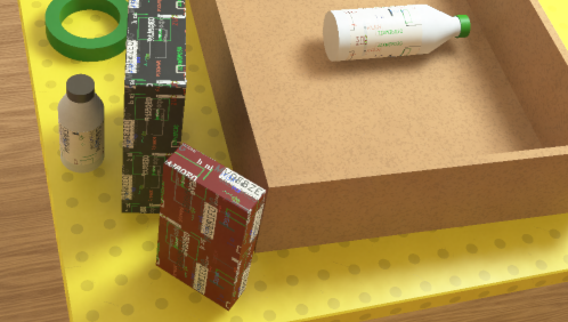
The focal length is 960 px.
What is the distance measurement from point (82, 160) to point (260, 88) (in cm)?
25.1

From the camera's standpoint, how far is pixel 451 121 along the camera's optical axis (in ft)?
3.94

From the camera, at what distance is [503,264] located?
1.08 meters

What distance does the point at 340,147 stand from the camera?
3.764 feet

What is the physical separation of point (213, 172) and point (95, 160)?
239mm

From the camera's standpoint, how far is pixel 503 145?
118.7cm

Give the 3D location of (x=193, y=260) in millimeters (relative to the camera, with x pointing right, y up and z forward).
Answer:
(-91, -100, 964)

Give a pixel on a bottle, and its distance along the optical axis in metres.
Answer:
(81, 125), 1.008 metres

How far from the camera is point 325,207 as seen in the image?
1.00 meters

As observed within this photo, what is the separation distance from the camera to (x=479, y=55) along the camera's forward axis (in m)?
1.28

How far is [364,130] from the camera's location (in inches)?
46.04

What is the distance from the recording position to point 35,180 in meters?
1.82

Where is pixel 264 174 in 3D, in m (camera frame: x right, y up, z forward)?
(-0.020, -0.013, 0.963)

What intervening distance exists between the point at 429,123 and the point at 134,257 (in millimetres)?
410
